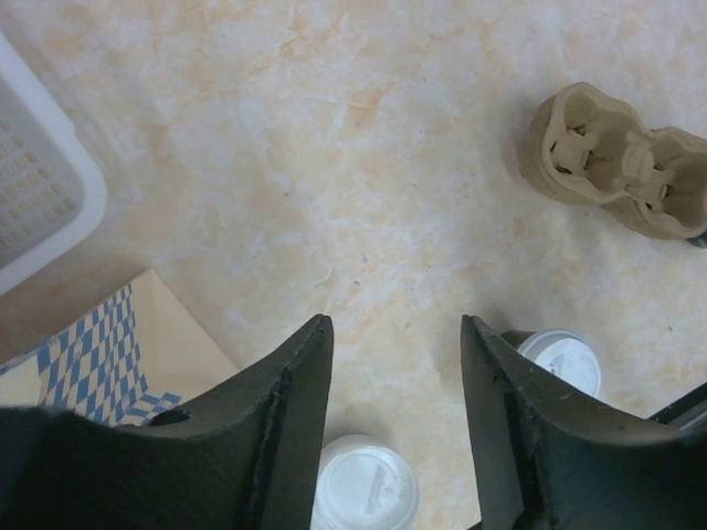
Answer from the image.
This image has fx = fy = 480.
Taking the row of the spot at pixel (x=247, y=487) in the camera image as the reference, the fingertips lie above it.
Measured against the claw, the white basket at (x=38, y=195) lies left.
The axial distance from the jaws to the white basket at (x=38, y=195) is 22.0 cm.
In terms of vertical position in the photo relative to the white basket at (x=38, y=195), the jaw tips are further down.
